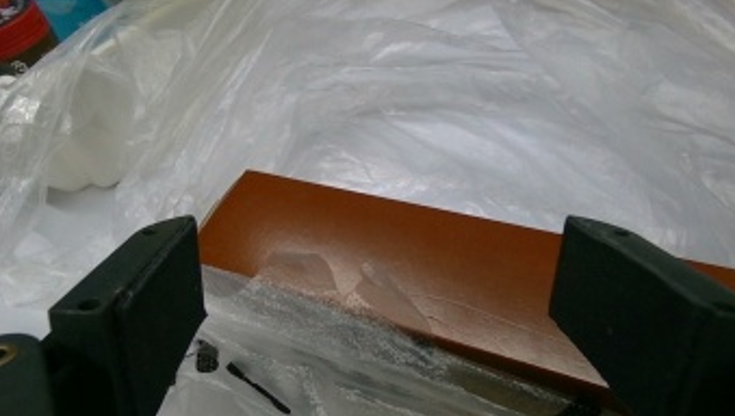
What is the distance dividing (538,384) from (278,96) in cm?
17.9

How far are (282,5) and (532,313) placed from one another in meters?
0.181

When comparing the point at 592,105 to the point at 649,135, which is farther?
the point at 592,105

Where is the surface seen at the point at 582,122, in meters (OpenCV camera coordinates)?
(0.111, -0.044, 0.254)

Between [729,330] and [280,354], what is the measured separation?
10.3 centimetres

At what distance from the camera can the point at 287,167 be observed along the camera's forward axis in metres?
0.240

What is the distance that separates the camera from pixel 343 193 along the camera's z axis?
17.1cm

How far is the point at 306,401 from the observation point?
127 mm

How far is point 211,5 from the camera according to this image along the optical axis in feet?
0.712

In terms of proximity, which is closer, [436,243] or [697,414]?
[697,414]

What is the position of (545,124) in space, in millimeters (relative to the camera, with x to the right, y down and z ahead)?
(97, -46, 268)

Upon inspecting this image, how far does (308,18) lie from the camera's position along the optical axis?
0.238 m

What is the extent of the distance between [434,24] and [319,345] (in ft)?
0.641

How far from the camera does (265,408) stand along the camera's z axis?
4.94 inches

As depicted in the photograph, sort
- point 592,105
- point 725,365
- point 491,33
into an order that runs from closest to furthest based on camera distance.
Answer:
point 725,365 → point 592,105 → point 491,33

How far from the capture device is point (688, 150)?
7.18 inches

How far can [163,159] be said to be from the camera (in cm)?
21.5

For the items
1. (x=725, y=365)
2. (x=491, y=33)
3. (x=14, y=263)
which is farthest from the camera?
(x=491, y=33)

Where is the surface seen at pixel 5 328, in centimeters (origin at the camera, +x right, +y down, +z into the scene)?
(-17.1, 5.7, 20.8)

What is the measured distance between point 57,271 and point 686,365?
22.3 cm

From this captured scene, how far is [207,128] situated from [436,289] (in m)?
0.132

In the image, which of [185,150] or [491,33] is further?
[491,33]

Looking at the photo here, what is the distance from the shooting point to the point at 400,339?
0.427 ft
